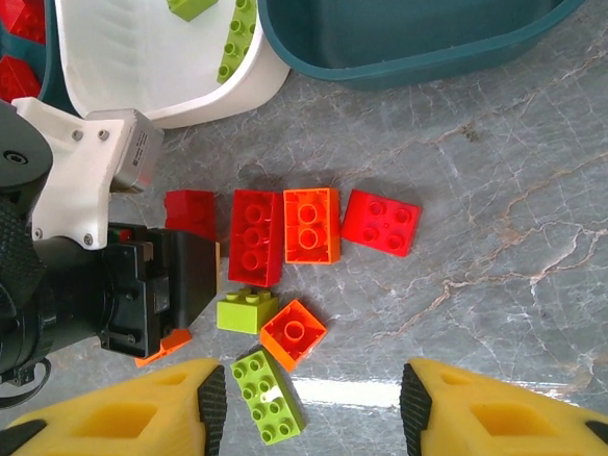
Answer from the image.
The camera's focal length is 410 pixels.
Along the viewing direction, how far away is the spot at pixel (101, 277) in centimeters? A rough figure will do.
21 cm
So how far away from us is the spot at pixel (58, 49) in this picture in centimeters? A rough figure will do.
29 cm
What's the camera's distance to the spot at pixel (80, 80) in centimeters? A rough figure will do.
29 cm
Give me the range from the camera to the spot at pixel (311, 84). Measure in centimeters. A rough figure will do.
28 cm
Depth of the spot at pixel (181, 430) from the viewer in centimeters? A rough figure will do.
7 cm
